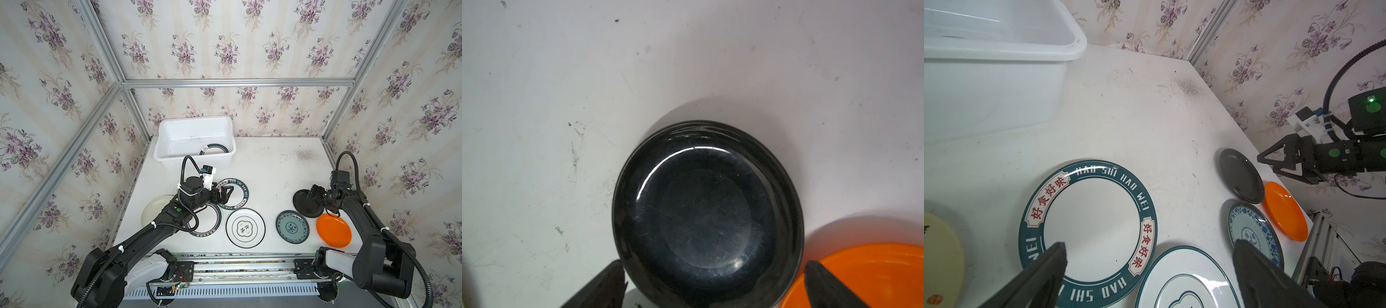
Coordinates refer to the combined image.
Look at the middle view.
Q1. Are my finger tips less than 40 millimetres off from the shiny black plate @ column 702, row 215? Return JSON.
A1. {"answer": false}

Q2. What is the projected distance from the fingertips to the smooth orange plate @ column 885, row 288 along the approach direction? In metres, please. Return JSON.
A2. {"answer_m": 0.023}

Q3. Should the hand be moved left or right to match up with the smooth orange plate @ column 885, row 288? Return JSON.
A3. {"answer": "right"}

